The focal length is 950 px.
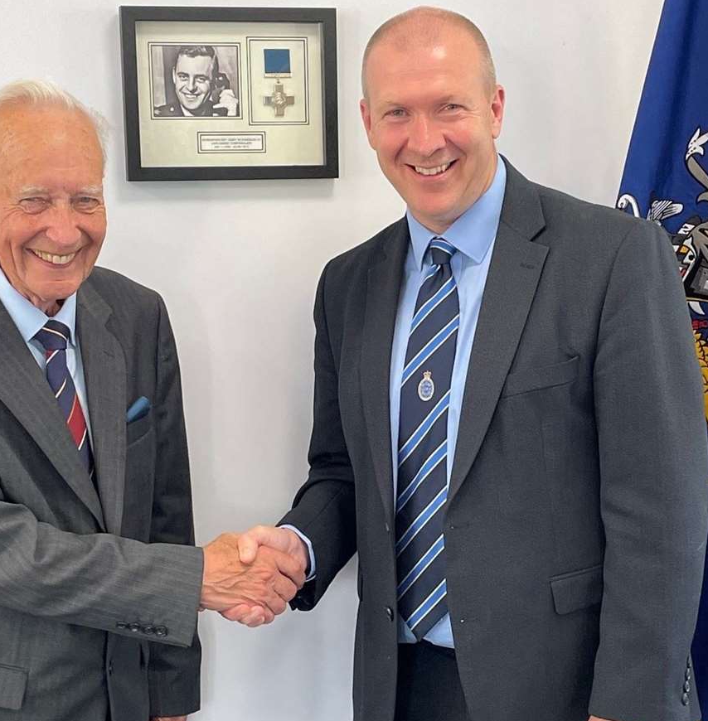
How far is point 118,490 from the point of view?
5.06ft

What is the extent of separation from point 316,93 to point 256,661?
3.91 ft

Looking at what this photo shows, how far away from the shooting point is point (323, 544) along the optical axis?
1.77 m

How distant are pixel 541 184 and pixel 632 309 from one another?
0.70 metres

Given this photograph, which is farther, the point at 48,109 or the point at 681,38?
the point at 681,38

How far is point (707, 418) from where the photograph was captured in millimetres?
1840

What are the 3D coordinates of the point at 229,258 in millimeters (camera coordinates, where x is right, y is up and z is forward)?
(-253, 206, 1924)

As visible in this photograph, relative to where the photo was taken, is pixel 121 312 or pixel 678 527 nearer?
pixel 678 527

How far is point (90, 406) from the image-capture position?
156 centimetres

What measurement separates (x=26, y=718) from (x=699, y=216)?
147 centimetres

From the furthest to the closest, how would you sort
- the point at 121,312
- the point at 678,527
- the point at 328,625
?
the point at 328,625, the point at 121,312, the point at 678,527

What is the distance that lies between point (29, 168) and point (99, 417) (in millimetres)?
411

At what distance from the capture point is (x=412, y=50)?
1509mm

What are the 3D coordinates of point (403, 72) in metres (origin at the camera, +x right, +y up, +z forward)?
(0.08, 0.46, 1.51)

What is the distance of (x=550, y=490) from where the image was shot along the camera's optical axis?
1451 mm

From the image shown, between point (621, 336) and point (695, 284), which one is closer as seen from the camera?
point (621, 336)

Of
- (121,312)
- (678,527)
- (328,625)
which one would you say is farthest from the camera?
(328,625)

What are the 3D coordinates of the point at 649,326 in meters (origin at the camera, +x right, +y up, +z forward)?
(0.43, 0.05, 1.38)

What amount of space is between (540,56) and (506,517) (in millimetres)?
1018

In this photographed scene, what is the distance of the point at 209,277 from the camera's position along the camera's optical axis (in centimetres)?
192

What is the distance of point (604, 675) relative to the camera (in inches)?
55.5

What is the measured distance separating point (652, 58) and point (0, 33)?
1.24m

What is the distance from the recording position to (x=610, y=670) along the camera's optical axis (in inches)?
55.3
